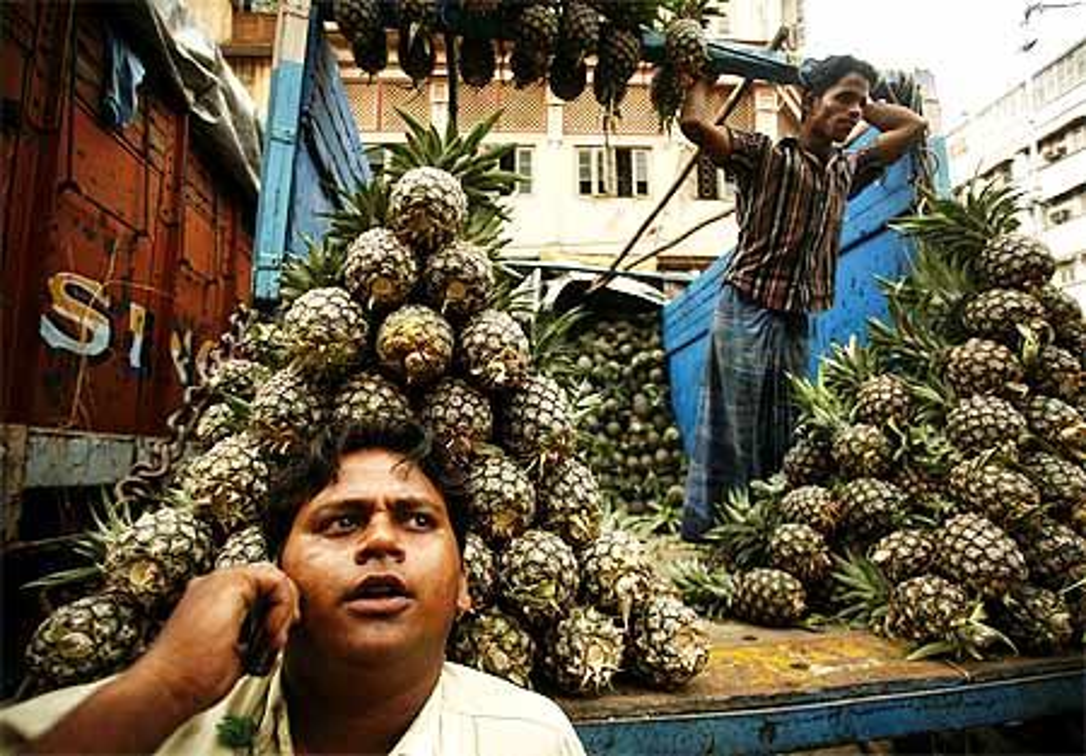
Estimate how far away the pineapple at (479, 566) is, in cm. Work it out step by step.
Edge pixels: (473, 532), (481, 607)
Real span ≈ 20.4 cm
Span in pixels = √((481 − 473)² + (607 − 532)²) = 75 px
Focal length ≈ 660 px
Distance = focal length × real span / span in pixels = 660 × 20.4 / 75 = 179.5 cm
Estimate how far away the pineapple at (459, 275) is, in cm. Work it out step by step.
Edge pixels: (459, 241), (459, 319)
Real span ≈ 23.8 cm
Span in pixels = 319 − 241 = 78 px
Distance = focal length × real span / span in pixels = 660 × 23.8 / 78 = 201.4 cm
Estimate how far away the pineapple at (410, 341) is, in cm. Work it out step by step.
Edge pixels: (413, 304), (413, 386)
Real span ≈ 23.4 cm
Span in pixels = 386 − 304 = 82 px
Distance = focal length × real span / span in pixels = 660 × 23.4 / 82 = 188.3 cm
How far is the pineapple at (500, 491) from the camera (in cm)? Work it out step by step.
Edge pixels: (500, 453), (500, 541)
Real span ≈ 24.6 cm
Span in pixels = 541 − 453 = 88 px
Distance = focal length × real span / span in pixels = 660 × 24.6 / 88 = 184.5 cm
